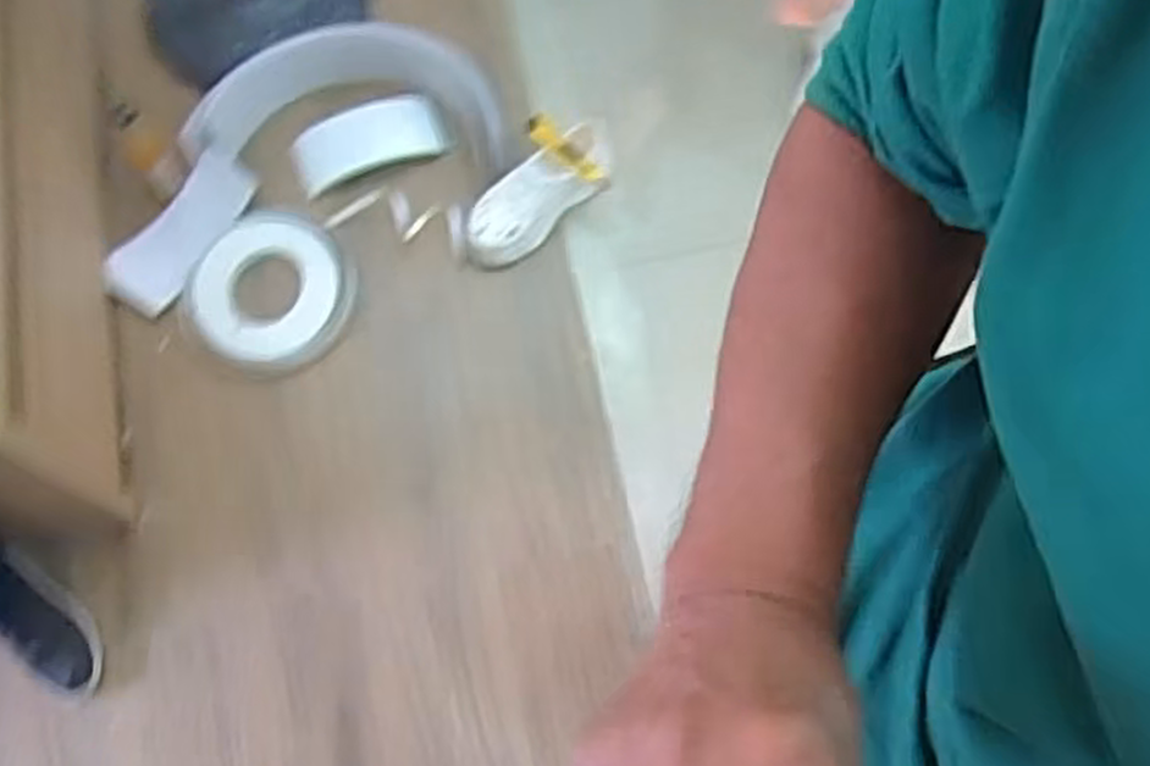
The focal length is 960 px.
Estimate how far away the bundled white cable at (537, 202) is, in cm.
144.3
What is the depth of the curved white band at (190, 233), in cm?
146.3
